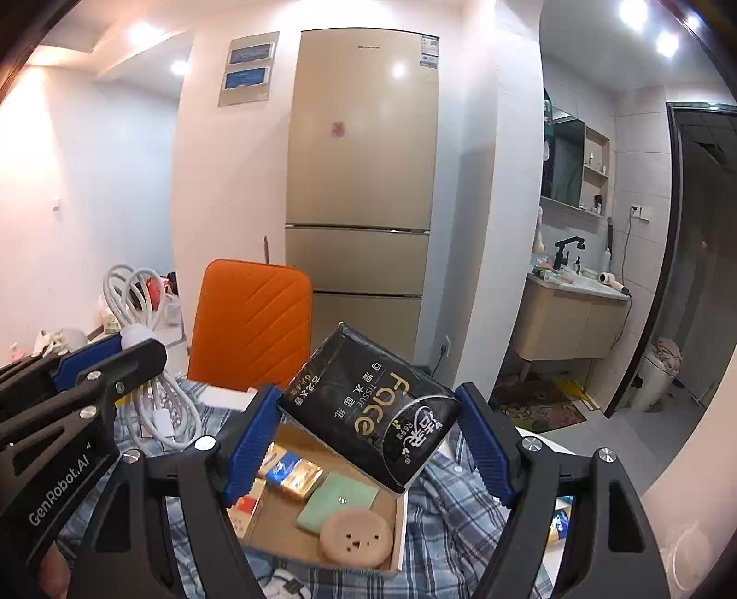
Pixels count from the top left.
Prompt: distance camera the surface at <563, 374>
Response: Around 5.8 ft

Prompt: Guess how far the surface at <281, 292> is from the lens.
Response: Around 2.0 ft

Prompt: Can you tell how much farther the camera is from the surface at <182, 193> than from the surface at <376, 409>?
Response: Around 4.0 ft

